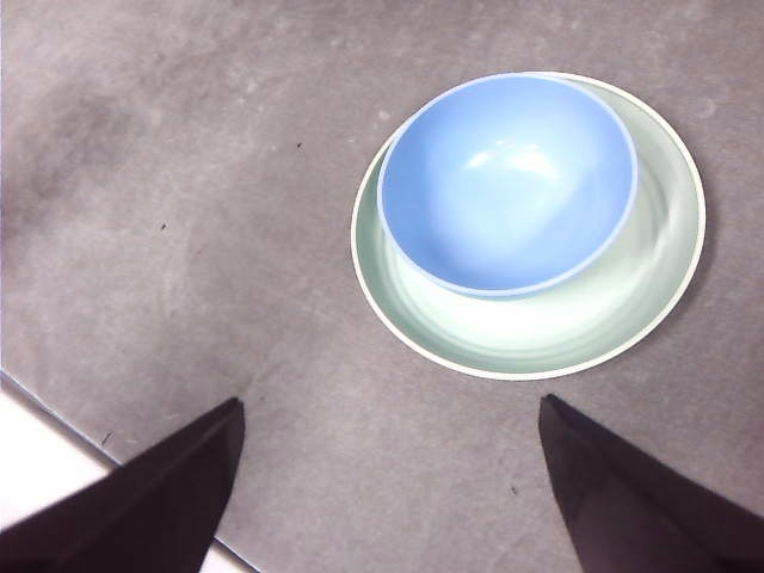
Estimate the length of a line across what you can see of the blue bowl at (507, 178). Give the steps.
True size ≈ 13.4 cm
Edges: (415, 264), (601, 102)
Size in pixels = √((601 - 415)² + (264 - 102)²) = 247 px
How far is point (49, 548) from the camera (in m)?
0.07
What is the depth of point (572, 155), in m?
0.33
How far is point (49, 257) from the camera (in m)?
0.44
